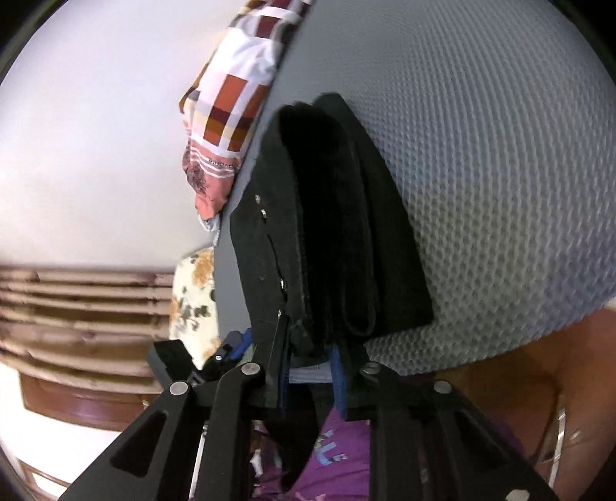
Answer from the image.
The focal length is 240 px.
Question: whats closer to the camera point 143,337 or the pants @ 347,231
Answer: pants @ 347,231

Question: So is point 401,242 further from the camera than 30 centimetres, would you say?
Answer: no

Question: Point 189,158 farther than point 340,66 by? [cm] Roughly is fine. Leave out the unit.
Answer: 46

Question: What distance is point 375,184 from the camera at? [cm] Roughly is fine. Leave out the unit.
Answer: 13

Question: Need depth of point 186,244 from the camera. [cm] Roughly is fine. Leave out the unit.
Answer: 109

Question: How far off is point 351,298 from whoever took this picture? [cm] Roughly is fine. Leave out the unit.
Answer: 12

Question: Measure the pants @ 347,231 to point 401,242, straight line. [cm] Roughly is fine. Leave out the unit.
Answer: 3

